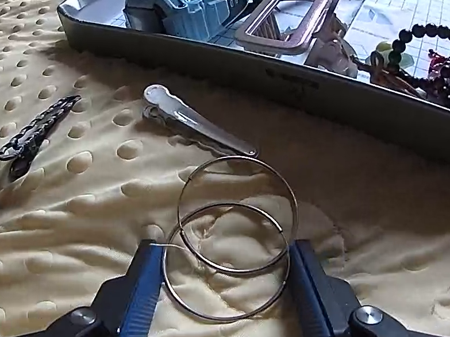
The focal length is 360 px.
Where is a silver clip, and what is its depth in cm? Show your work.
Location: (165, 109)
Endpoints: (143, 96), (257, 153)
Size in pixels = √((257 - 143)² + (153 - 96)²) = 127 px
Real size ≈ 5.5 cm
Distance from the camera = focal length × real size / size in pixels = 360 × 5.5 / 127 = 15.6 cm
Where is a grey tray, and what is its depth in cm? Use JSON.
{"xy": [430, 135], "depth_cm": 12.1}
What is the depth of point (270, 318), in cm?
9.6
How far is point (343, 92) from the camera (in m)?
0.13
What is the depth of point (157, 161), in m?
0.14
